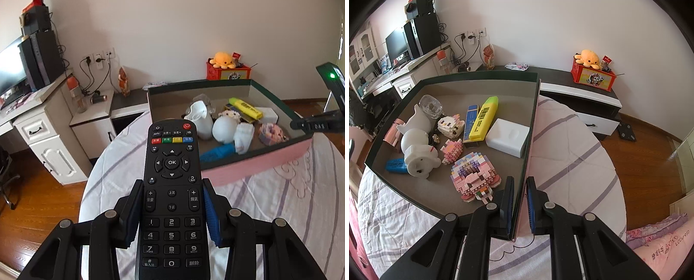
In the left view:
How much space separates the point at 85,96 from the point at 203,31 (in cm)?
109.3

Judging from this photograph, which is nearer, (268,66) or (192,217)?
(192,217)

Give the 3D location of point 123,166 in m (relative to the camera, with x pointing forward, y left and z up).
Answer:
(0.250, 0.082, -0.045)

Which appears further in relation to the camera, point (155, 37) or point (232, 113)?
point (155, 37)

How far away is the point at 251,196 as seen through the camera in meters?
0.196

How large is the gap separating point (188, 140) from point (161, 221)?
6.8 centimetres

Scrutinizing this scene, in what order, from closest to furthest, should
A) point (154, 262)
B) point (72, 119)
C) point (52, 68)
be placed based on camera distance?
point (154, 262) → point (52, 68) → point (72, 119)

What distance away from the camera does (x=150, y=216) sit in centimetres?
9.3

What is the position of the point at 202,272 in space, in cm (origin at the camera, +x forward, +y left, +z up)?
(6.4, -1.7, -7.4)

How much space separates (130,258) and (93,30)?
50.77 inches

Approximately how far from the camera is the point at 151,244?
79 millimetres

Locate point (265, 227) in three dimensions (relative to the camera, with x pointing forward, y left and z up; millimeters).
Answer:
(65, -51, -47)

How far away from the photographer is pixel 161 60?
3.746 ft

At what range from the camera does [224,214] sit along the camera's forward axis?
0.250ft

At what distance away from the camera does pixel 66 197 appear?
0.959 meters

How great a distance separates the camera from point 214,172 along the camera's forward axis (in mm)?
191

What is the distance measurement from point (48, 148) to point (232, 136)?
3.405ft

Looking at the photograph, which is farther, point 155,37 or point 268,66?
point 268,66

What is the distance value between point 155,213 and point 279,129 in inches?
11.11

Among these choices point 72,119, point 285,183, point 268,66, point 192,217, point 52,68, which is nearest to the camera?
point 192,217

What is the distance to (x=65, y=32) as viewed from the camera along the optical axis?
2.541ft

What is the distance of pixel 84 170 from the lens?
1.018 m

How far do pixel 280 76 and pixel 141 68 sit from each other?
61.94 inches
